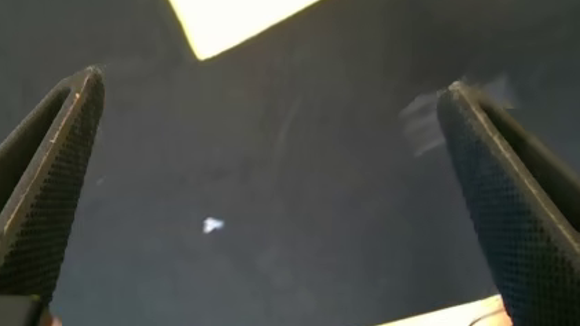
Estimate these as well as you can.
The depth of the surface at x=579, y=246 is 8.2 cm.
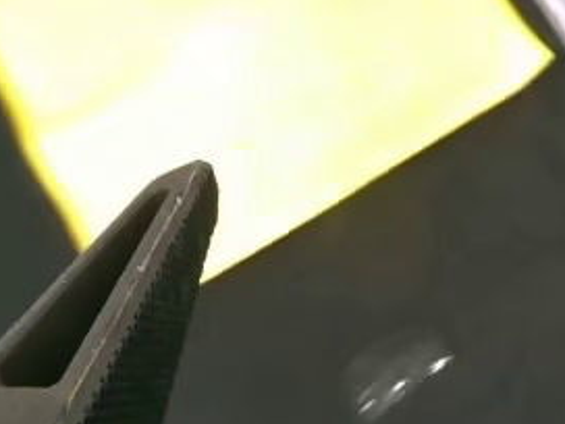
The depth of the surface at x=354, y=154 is 39.9 cm.
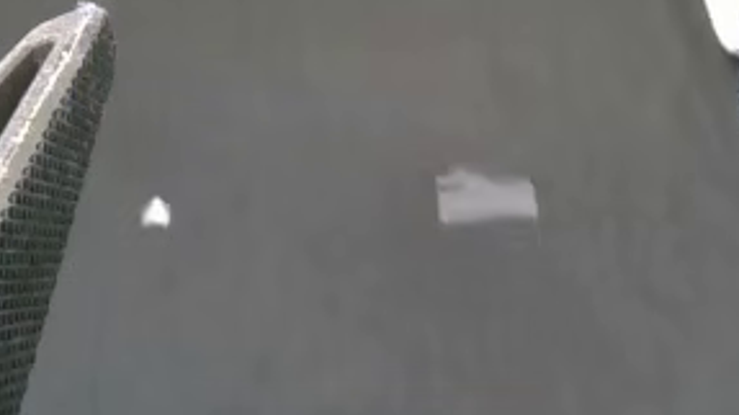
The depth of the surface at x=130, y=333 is 44.8 cm.
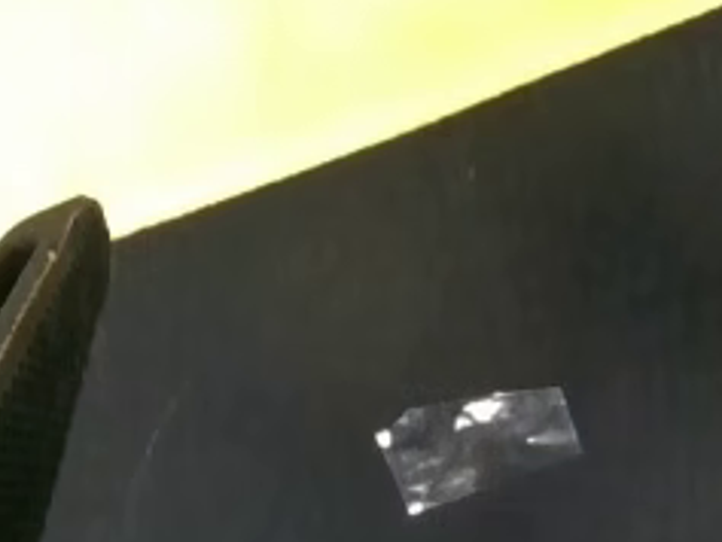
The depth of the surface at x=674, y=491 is 29.6 cm.
